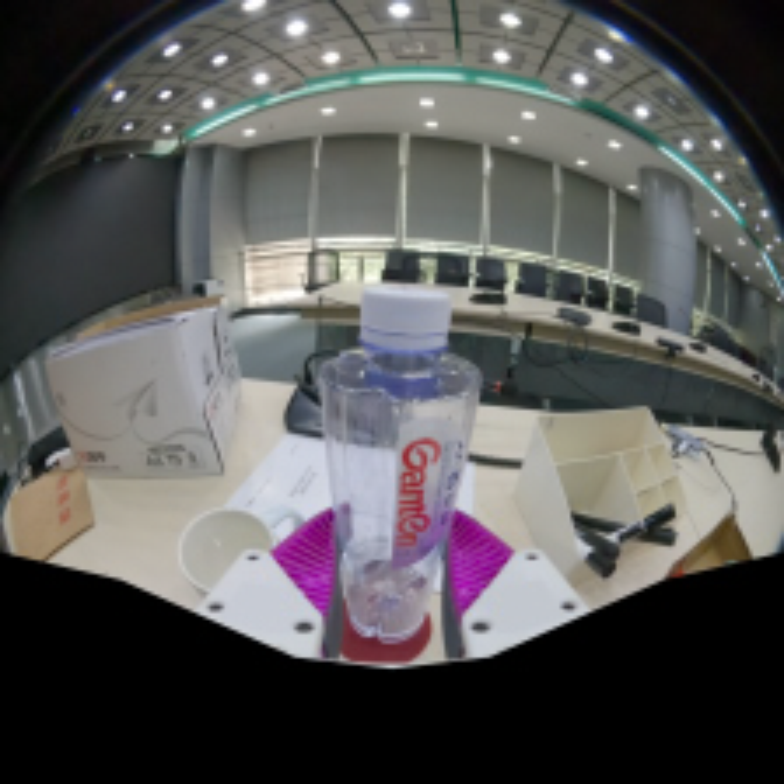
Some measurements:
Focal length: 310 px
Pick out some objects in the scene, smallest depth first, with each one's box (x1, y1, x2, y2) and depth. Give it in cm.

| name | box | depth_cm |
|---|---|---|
| white mug | [178, 504, 304, 595] | 20.0 |
| beige desk organizer | [514, 410, 686, 578] | 28.7 |
| white paper sheet | [228, 434, 476, 542] | 38.9 |
| black office chair | [514, 262, 546, 298] | 394.3 |
| black office chair | [556, 270, 584, 304] | 408.1 |
| black office chair | [382, 248, 420, 284] | 416.0 |
| black office chair | [434, 252, 469, 287] | 419.5 |
| black office chair | [584, 276, 609, 312] | 431.2 |
| black office chair | [476, 256, 508, 290] | 432.0 |
| black office chair | [612, 284, 634, 315] | 437.5 |
| black office chair | [304, 252, 340, 294] | 440.2 |

